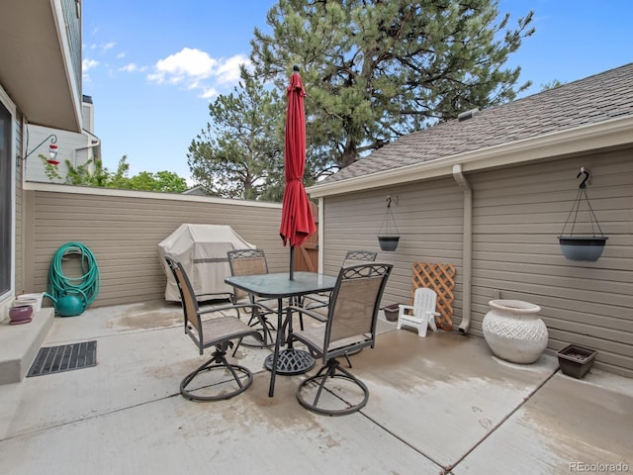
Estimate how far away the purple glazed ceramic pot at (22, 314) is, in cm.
348.6
